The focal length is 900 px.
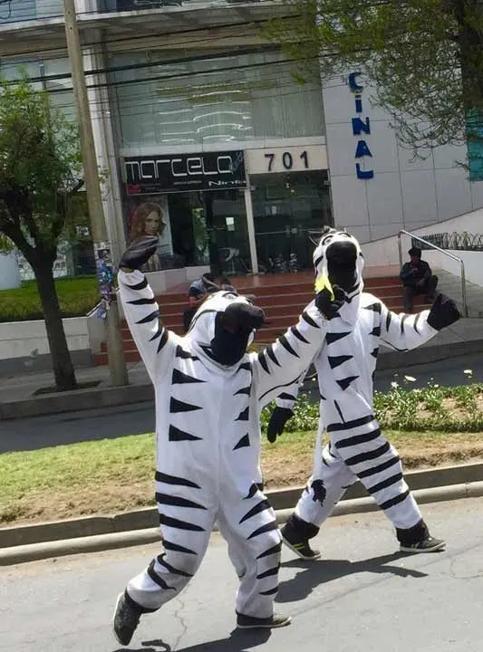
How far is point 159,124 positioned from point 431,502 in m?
19.2

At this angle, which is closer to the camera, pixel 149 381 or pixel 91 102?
pixel 149 381

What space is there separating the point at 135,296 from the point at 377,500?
201 centimetres

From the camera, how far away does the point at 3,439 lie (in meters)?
12.0

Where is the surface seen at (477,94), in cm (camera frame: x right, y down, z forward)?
(365, -358, 1398)

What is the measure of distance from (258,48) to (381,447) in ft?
64.0

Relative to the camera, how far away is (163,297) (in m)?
19.3

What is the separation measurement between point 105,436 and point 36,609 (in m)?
5.98

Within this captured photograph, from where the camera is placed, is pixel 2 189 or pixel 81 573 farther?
pixel 2 189

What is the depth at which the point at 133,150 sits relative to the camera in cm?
2384

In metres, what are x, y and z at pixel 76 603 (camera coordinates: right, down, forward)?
(-0.95, 1.61, 5.22)

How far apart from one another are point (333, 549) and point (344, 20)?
10091 mm

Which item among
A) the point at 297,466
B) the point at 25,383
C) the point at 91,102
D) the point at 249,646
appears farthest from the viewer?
the point at 91,102

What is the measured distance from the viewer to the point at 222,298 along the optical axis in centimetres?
452

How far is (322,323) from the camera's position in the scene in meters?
4.34

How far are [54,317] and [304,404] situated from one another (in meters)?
6.73

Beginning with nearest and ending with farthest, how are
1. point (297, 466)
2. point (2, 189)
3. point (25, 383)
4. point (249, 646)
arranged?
point (249, 646) → point (297, 466) → point (2, 189) → point (25, 383)

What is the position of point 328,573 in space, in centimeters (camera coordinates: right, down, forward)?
(51, 146, 532)

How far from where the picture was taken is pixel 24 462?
26.5 ft

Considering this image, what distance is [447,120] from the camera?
568 inches

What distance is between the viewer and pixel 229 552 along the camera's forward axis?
4480mm

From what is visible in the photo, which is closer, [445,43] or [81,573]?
[81,573]

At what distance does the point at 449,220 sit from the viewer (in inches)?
859
